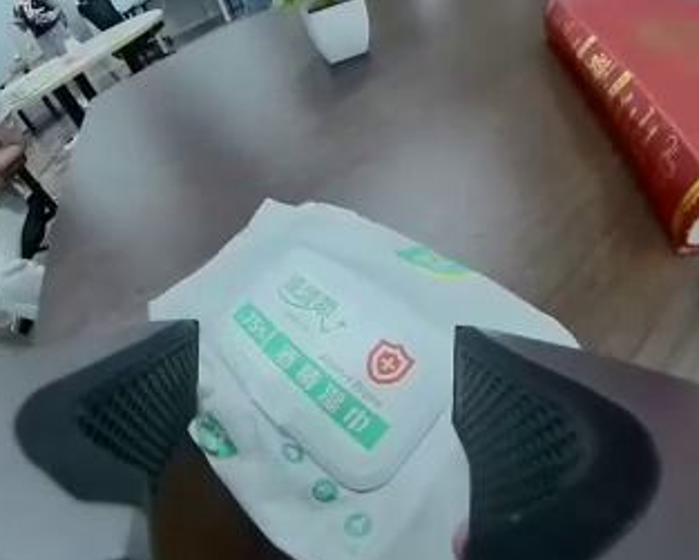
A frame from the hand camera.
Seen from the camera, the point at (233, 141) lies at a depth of 11.7 inches.
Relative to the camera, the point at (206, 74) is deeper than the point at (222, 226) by 7.3 inches.
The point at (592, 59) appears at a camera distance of 7.3 inches.
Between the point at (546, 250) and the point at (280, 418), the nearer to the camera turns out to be the point at (280, 418).
